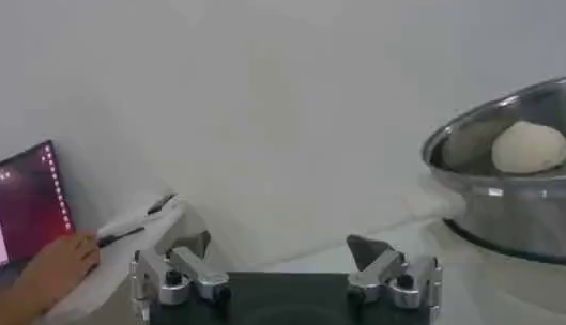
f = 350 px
Pixel [276, 210] — depth in millimetres? Format: JSON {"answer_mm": 760}
If I'm looking through this camera, how far away is pixel [4, 264] in millimetres? Format: JSON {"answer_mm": 802}
What's the depth of pixel [462, 199] in this frame in millimetres? Format: JSON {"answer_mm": 334}
